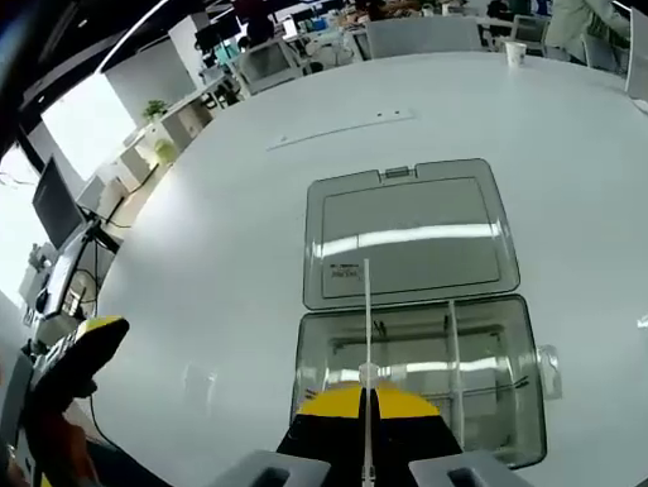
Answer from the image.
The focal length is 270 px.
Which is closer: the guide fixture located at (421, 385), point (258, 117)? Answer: The guide fixture located at (421, 385)
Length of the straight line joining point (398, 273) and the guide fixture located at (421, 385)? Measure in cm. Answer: 8.8 centimetres
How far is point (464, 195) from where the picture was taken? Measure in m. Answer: 0.194 metres
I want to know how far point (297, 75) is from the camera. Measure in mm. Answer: 1711 millimetres
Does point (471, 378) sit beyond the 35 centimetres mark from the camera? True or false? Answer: False
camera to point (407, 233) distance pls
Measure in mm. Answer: 204 millimetres
